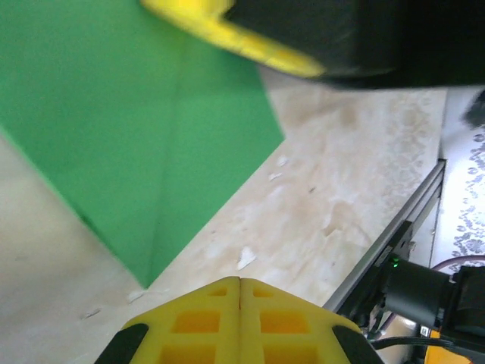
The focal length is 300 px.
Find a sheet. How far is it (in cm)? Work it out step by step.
Position in the image: (137, 114)
Edge pixels: (42, 172), (191, 36)
Apparent size = √((191 - 42)² + (172 - 36)²) = 202 px
Real size ≈ 7.0 cm
Distance from the camera = focal length × real size / apparent size = 300 × 7.0 / 202 = 10.4 cm
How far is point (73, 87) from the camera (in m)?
0.086
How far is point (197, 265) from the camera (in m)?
0.136
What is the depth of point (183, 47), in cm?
11.0
